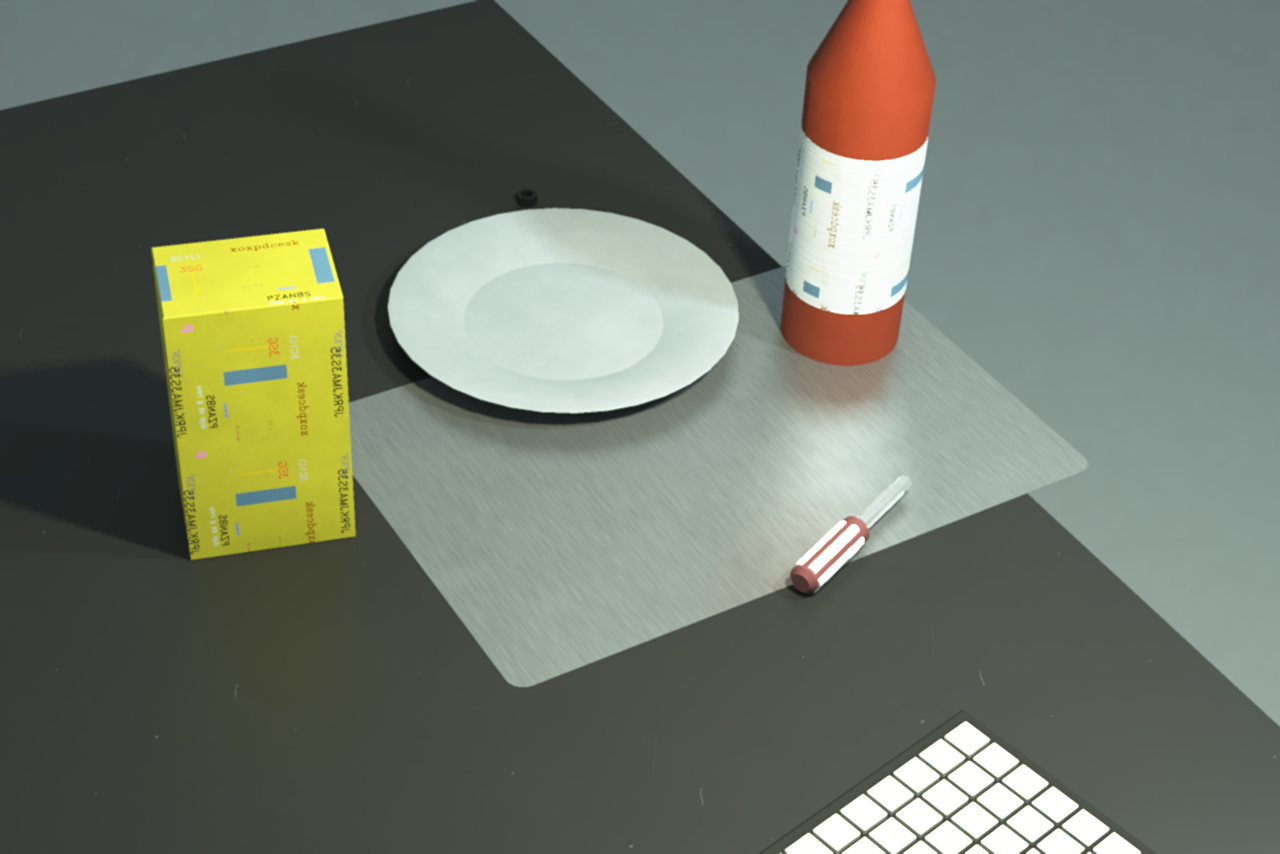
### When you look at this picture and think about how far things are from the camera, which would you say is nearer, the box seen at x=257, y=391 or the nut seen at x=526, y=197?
box

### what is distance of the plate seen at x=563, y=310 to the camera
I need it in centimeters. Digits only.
138

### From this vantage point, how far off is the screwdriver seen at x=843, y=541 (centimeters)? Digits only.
120

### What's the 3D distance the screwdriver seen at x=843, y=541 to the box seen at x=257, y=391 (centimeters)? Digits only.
33

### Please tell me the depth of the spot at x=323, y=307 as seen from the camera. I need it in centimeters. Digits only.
111

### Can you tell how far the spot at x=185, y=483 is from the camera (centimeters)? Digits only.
115

